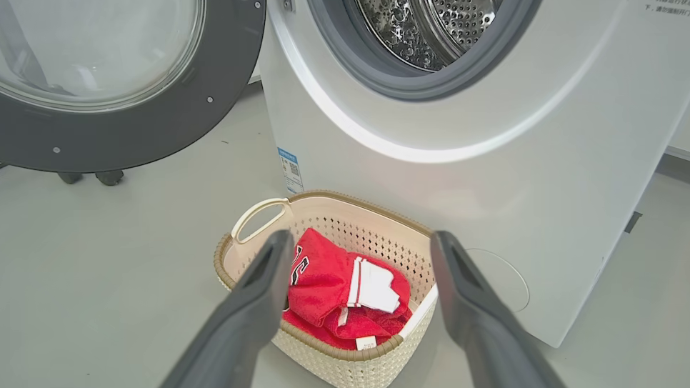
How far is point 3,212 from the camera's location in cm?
85.1

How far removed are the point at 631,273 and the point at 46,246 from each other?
43.09 inches

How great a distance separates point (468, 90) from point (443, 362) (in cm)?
33.3

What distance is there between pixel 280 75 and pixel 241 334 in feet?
1.822

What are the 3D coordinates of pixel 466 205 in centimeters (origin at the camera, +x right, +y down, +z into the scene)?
(14.5, 1.4, 42.3)

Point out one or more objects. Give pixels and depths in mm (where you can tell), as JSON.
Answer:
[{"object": "washing machine door", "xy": [98, 131], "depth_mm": 421}, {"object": "cream basket", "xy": [348, 373], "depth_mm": 350}, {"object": "steel drum", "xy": [434, 1]}, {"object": "white washing machine", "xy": [498, 187], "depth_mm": 386}]

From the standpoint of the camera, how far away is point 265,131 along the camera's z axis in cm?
113.2

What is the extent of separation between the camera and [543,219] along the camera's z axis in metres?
0.365

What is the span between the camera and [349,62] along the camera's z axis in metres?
0.481

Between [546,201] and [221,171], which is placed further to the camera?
[221,171]

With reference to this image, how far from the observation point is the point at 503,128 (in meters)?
0.371

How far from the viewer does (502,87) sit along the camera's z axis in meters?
0.361

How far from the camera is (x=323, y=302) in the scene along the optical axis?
40.7 cm

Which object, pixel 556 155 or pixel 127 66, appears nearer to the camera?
pixel 556 155

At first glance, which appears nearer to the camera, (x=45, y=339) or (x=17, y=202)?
(x=45, y=339)

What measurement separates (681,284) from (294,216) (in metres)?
0.605

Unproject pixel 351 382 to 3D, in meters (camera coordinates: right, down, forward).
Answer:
(0.006, 0.208, 0.364)

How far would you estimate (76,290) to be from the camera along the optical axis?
597 mm
